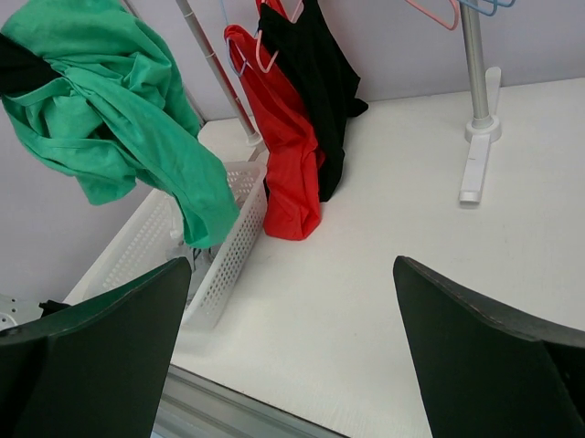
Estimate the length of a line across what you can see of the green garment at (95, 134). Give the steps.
Physical size: about 18.4 cm
Opposite edges: (41, 160), (184, 94)
Apparent size = sqrt((184 - 41)^2 + (160 - 94)^2) = 157 px
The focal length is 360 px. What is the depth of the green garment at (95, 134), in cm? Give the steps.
Distance = focal length * physical size / apparent size = 360 * 18.4 / 157 = 42.2 cm
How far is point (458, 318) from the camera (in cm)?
9.3
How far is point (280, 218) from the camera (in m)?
0.692
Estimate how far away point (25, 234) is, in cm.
80.4
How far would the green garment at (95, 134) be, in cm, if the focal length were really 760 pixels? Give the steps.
Distance = focal length * physical size / apparent size = 760 * 18.4 / 157 = 89.1 cm
